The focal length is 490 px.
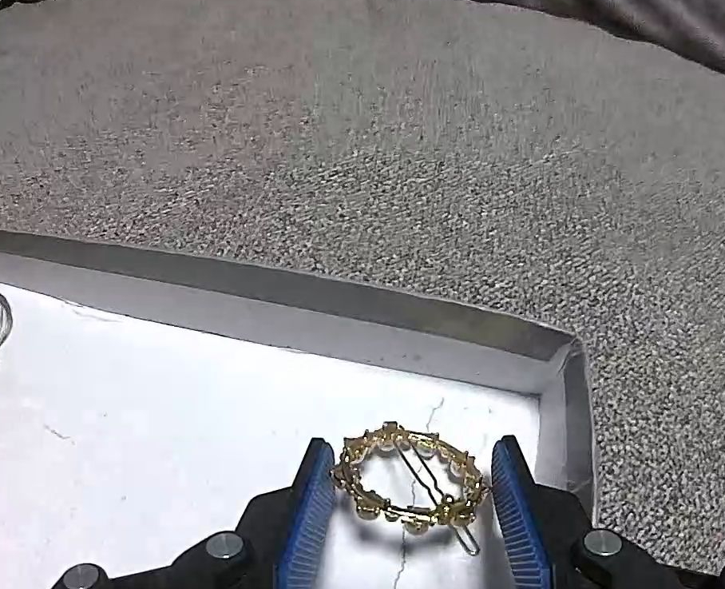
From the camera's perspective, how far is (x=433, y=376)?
15.3 centimetres

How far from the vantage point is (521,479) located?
93 mm

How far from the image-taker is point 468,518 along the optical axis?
0.394 ft

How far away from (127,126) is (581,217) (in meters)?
0.275

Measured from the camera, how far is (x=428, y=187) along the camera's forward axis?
224mm

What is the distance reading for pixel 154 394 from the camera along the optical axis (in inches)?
6.21

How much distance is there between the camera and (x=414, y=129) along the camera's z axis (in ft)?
0.844

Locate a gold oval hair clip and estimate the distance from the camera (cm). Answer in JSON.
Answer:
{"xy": [410, 480], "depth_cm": 13.3}

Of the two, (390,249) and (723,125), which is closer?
(390,249)

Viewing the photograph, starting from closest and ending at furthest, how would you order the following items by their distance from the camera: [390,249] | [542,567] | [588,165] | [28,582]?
1. [542,567]
2. [28,582]
3. [390,249]
4. [588,165]

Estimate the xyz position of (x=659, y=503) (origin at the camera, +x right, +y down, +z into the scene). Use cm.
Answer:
(9.2, 6.4, 12.3)

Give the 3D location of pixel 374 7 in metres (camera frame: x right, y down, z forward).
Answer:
(0.006, -0.269, 0.406)

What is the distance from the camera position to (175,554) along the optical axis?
12.2 centimetres

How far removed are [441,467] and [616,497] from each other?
2.21 inches

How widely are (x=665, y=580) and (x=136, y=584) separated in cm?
8.7

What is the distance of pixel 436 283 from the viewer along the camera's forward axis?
18.6cm

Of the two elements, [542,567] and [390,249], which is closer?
[542,567]
